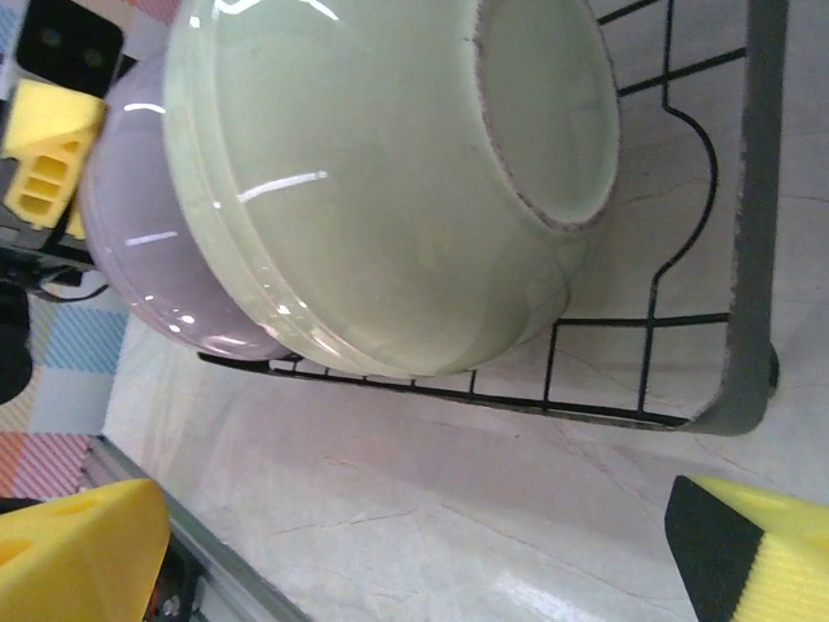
Required end-effector translation to the bowl located at (393, 167) (mm)?
Answer: 5 millimetres to the left, 51 millimetres up and 50 millimetres forward from the fingertips.
Lateral offset, tool tip to the rack located at (735, 408) (mm)?
Answer: 106 millimetres to the right, more or less.
How far ahead of your fingertips is the rack located at (735, 408), counting only the way the gripper faces (mm)?
Answer: Estimated 68 millimetres.
